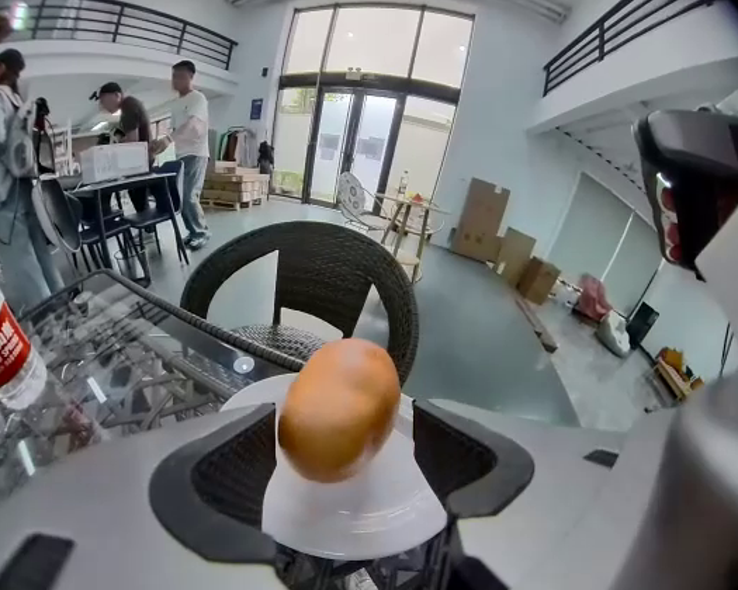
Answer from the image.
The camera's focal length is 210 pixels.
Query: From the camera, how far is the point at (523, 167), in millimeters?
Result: 2797 millimeters.
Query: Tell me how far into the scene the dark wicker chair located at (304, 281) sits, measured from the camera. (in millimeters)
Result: 579 millimeters.
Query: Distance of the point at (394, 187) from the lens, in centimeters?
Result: 358.5 centimeters.
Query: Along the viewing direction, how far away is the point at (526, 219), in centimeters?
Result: 313.5 centimeters.
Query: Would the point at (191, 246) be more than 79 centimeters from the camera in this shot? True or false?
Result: True.
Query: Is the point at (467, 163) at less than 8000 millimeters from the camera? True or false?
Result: True.
